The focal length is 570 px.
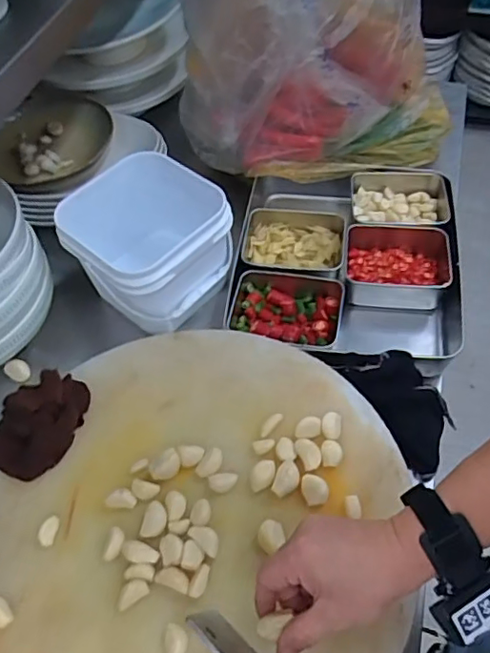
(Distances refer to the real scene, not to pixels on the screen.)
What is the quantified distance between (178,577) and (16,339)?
371mm

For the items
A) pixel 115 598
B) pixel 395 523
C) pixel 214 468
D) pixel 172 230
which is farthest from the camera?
pixel 172 230

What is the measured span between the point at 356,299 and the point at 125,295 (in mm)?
297

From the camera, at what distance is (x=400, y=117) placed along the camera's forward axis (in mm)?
870

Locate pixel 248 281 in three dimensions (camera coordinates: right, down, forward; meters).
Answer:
(0.005, -0.059, 0.747)

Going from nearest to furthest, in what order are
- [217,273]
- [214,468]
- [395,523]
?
[395,523] → [214,468] → [217,273]

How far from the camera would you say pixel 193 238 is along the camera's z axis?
675mm

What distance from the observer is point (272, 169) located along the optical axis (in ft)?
2.712

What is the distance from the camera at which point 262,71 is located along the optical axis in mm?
714

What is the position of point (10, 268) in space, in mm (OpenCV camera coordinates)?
(-259, -64, 644)

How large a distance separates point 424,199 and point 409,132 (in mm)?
131

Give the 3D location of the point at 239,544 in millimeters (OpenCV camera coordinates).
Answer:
(-4, 197, 512)

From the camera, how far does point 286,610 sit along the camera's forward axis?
42.3 centimetres

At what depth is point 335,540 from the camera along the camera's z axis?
1.294ft

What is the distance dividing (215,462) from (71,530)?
142mm

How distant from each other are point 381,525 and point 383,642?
11.1cm

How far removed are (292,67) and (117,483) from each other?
0.533m

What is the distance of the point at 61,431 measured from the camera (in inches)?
22.21

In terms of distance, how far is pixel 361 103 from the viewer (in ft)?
2.580

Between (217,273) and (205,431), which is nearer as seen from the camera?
(205,431)

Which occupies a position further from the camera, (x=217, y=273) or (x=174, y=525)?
(x=217, y=273)

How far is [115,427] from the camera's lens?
58.7 cm

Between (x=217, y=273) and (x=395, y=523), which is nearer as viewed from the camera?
(x=395, y=523)
